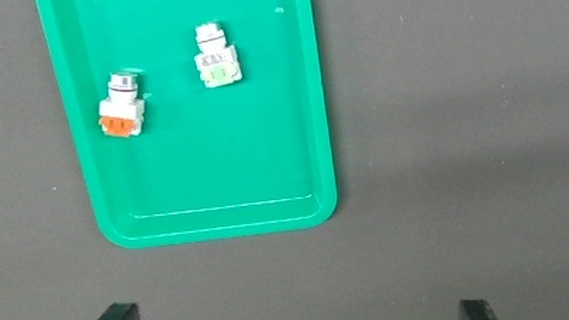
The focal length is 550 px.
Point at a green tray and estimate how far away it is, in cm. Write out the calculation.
Location: (227, 161)
Edges: (62, 97), (319, 61)
Size in pixels = sqrt((319 - 62)**2 + (97 - 61)**2) = 260 px
Real size ~ 26.3 cm
Distance = focal length * real size / size in pixels = 550 * 26.3 / 260 = 55.6 cm
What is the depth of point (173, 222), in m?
0.610
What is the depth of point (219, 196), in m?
0.615
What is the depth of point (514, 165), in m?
0.611
